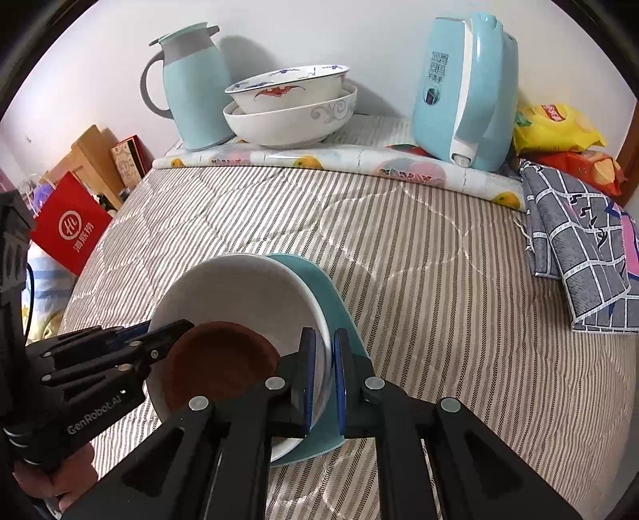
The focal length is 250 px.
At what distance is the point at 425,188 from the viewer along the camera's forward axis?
0.845 ft

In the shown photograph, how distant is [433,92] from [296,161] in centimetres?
19.3

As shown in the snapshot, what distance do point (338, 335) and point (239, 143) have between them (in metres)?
0.38

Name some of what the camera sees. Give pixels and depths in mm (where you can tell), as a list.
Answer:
- checked cloth (579, 256)
- fruit-print mat (339, 162): 267 mm
- thermos jug (191, 88): 266 mm
- blue kettle (467, 88)

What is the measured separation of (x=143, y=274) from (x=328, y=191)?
250 millimetres

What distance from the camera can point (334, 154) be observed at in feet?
0.88

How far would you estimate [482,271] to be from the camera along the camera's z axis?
201 mm

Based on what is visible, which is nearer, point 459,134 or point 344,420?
point 344,420

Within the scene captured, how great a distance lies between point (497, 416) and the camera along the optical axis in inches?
5.33

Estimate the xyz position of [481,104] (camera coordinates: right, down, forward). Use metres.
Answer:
(0.139, -0.148, 0.145)

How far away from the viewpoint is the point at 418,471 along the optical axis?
0.137ft

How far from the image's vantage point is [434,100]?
8.52 inches

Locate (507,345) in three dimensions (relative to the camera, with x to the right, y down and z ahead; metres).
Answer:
(0.158, 0.063, 0.163)

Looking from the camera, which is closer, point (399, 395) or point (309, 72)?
point (399, 395)

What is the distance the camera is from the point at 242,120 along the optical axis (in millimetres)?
247

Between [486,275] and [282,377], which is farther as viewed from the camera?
[486,275]

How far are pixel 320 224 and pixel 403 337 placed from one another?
5.35 inches

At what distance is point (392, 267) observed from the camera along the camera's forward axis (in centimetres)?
21.4
